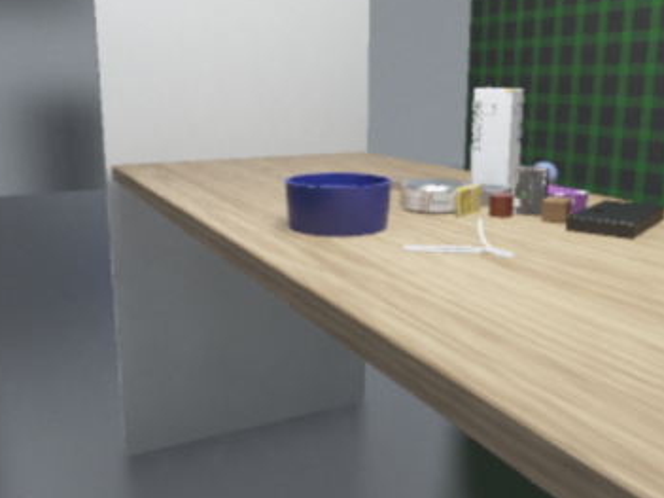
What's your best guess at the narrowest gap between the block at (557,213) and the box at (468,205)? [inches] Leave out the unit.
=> 3
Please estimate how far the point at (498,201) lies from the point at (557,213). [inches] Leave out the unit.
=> 3
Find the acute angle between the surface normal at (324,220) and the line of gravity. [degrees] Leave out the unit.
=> 85
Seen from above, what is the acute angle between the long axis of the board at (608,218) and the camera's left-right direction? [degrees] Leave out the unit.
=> 52
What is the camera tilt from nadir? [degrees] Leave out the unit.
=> 76
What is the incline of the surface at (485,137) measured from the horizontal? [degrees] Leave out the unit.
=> 90
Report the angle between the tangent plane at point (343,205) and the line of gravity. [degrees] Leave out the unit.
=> 4
